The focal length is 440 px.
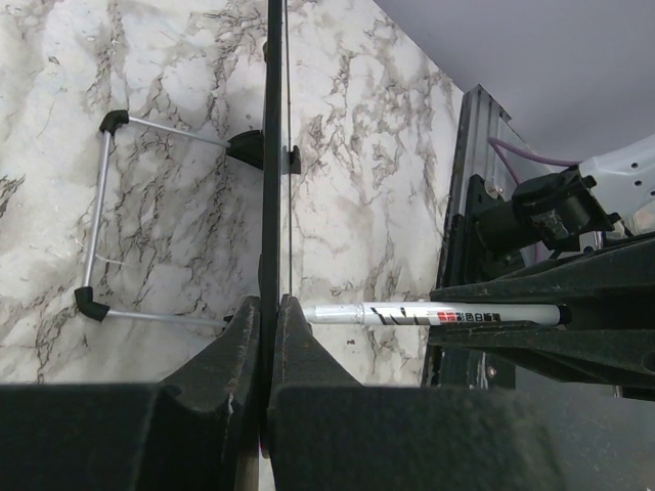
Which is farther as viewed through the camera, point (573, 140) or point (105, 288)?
point (573, 140)

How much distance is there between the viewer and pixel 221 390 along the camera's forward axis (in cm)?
7.1

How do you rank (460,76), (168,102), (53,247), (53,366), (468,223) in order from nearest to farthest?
(53,366) < (53,247) < (168,102) < (468,223) < (460,76)

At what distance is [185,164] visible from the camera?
1.163ft

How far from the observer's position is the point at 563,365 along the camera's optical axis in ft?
0.69

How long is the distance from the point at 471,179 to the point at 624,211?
0.20 metres

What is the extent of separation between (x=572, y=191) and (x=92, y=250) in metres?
0.46

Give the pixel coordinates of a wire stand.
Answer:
(99, 206)

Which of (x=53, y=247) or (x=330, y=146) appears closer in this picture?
(x=53, y=247)

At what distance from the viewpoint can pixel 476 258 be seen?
0.56 m

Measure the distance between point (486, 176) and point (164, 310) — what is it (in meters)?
0.53

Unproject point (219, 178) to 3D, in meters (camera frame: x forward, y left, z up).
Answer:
(0.371, 0.092, 0.057)

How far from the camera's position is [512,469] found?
0.103 feet

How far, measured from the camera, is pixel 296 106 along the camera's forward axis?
468mm

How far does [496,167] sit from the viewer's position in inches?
28.05

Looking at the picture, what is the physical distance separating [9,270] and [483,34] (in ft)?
2.35

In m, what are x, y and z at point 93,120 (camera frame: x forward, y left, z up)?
(0.316, 0.174, 0.093)

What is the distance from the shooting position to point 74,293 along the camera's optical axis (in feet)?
0.87
